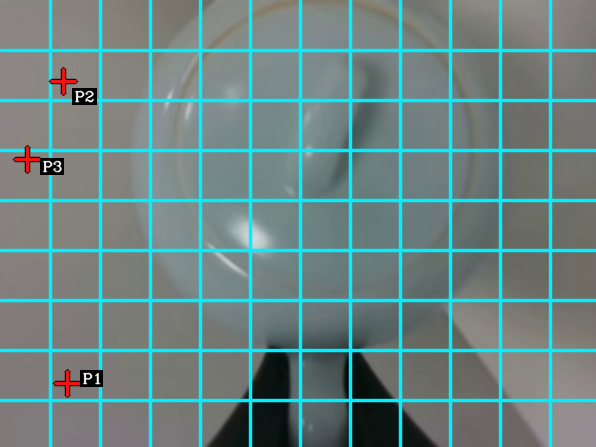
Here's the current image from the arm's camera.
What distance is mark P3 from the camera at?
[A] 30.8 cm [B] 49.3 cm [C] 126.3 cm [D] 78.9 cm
[A]
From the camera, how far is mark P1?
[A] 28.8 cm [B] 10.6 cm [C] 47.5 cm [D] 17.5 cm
[A]
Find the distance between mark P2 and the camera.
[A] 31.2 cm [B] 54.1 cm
[A]
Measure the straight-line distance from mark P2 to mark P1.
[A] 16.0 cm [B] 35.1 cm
[A]
